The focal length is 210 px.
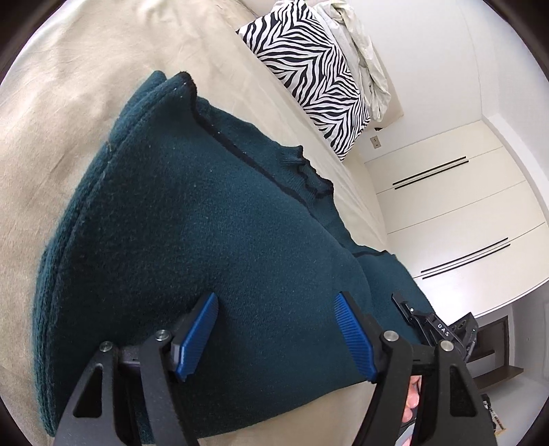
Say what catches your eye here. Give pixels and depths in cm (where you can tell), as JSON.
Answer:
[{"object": "dark teal sweater", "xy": [192, 220], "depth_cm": 12.1}, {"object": "zebra-print pillow", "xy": [309, 75], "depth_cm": 49.0}, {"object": "beige bed", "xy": [62, 113]}]

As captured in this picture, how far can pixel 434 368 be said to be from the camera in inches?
2.24

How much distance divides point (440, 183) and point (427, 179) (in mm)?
162

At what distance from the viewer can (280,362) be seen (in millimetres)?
145

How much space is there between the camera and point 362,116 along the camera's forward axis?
2.213 feet

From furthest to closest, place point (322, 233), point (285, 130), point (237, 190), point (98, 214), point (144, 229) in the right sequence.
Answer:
point (285, 130)
point (322, 233)
point (237, 190)
point (144, 229)
point (98, 214)

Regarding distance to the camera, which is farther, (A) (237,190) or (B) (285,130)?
(B) (285,130)

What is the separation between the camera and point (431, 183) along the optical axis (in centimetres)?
171.6

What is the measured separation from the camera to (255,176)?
0.192 meters

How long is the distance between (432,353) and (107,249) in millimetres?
152

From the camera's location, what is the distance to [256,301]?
144mm

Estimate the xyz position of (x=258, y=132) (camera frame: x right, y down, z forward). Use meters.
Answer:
(-0.020, -0.121, 0.220)

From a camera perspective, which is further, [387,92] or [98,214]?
[387,92]

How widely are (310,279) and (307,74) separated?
0.601m

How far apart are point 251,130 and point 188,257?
167 mm

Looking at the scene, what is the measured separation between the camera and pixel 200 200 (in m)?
0.130

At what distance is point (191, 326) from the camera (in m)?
0.081

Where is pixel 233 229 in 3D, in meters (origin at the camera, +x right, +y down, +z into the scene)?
(-0.030, -0.006, 0.146)
